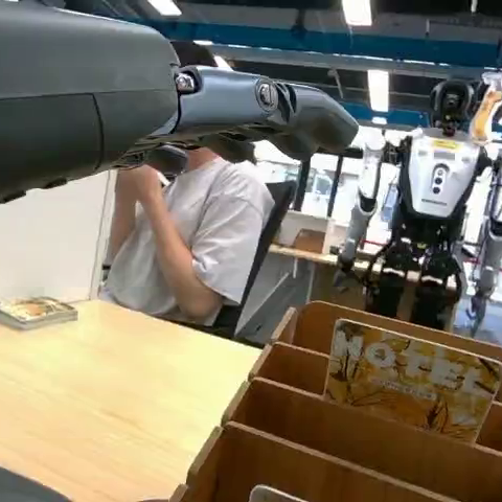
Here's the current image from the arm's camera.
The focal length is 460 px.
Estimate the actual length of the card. 4.7 cm
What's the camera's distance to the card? 13.6 cm
